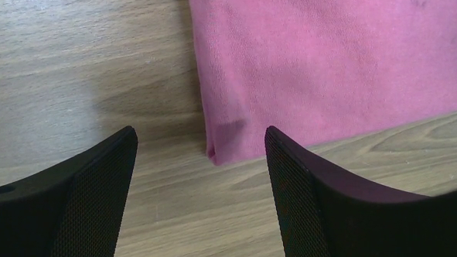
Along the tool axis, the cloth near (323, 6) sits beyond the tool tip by 6.5 cm.
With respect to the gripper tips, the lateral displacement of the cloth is 6.9 cm to the right.
